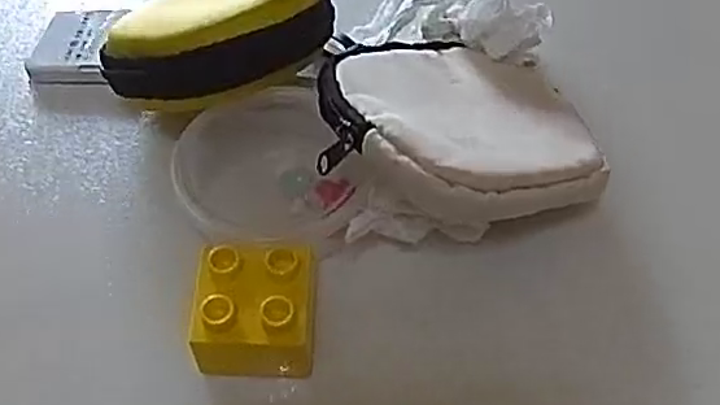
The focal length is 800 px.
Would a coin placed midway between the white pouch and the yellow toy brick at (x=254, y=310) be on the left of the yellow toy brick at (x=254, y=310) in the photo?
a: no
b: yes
a: no

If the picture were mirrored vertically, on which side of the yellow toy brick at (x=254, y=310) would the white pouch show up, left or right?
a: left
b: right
b: right

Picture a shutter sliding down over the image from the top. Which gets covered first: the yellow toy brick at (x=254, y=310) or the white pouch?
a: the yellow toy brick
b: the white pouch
b: the white pouch

